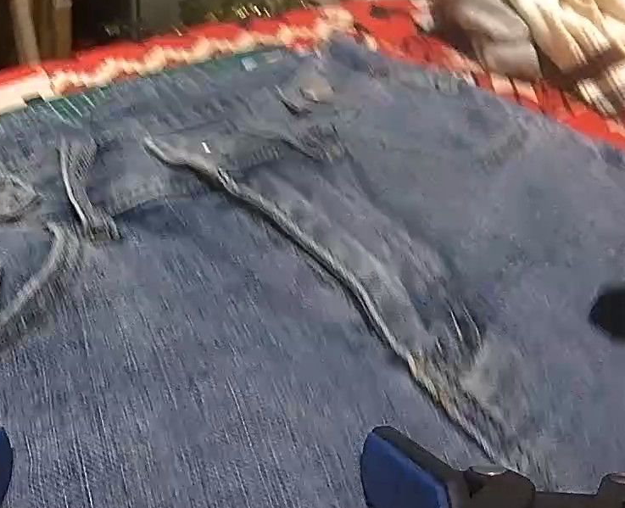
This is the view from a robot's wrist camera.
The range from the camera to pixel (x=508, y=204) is 0.261 m.
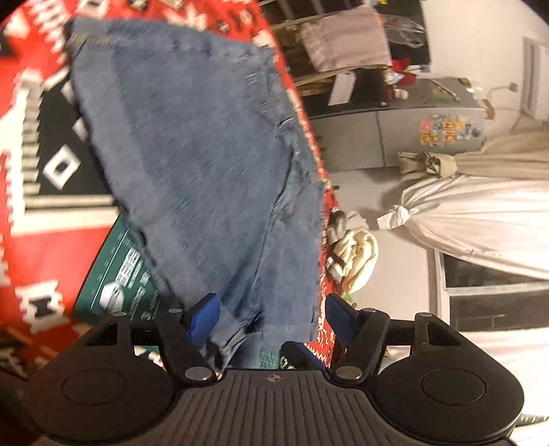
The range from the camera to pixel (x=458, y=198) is 1.358 m.
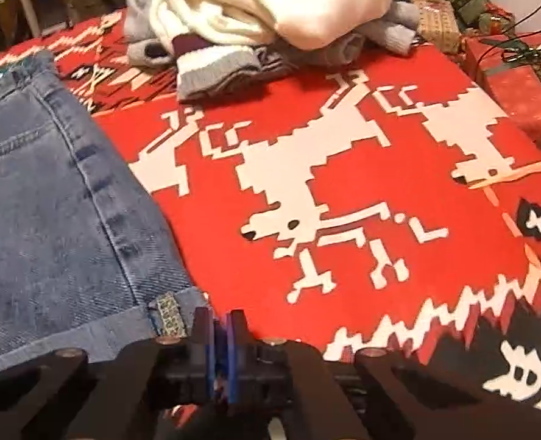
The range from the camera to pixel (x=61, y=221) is 0.217 m.
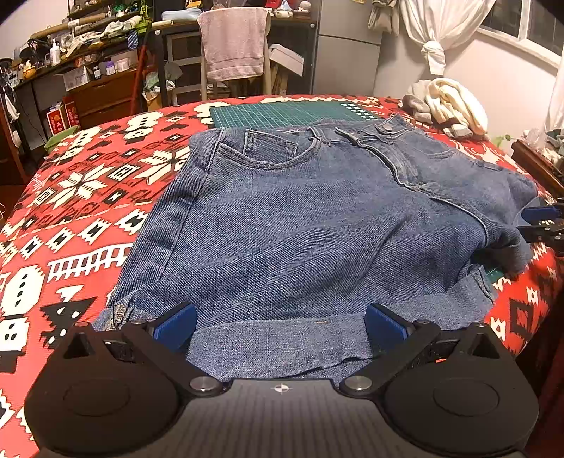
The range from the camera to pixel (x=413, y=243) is 0.171 m.
